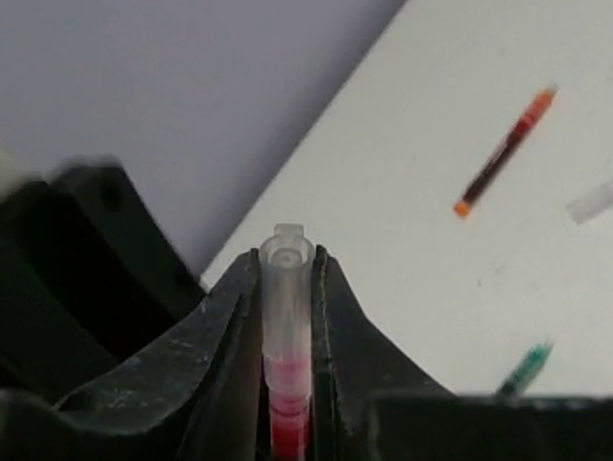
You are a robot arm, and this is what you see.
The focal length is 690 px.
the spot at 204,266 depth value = 0.76 m.
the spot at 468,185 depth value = 0.54 m.
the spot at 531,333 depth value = 0.45 m.
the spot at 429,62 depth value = 0.62 m.
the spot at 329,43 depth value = 0.69 m.
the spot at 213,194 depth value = 0.72 m.
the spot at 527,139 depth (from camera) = 0.51 m.
